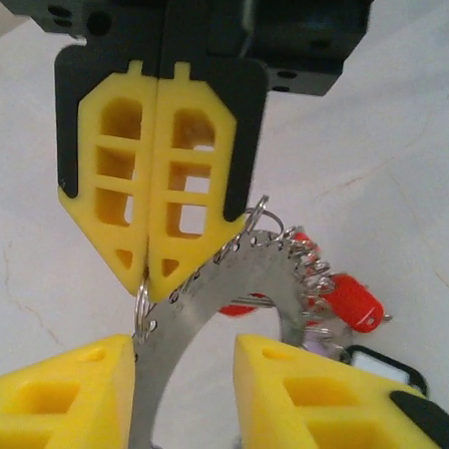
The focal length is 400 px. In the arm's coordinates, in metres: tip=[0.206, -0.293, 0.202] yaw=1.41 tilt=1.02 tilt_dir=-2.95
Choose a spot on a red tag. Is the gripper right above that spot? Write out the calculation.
Red tag: at (353, 304)
Spot straight below the gripper: (336, 387)
Error right in the image ≈ 0.023 m
Error up in the image ≈ 0.039 m
Image right, in the arm's axes = (cos(yaw), sin(yaw)) = (cos(1.41), sin(1.41)) = (0.160, 0.987)
Image up, in the arm's axes = (-sin(yaw), cos(yaw)) = (-0.987, 0.160)
Move = error right · image right + error up · image up = 0.023 · (0.160, 0.987) + 0.039 · (-0.987, 0.160) = (-0.035, 0.029) m
New position = tip + move = (0.206, -0.293) + (-0.035, 0.029) = (0.171, -0.264) m
Length of the move = √((-0.035)² + 0.029²) = 0.045 m
Lined up (within 0.02 m)? 0.045 ≥ 0.02, so no
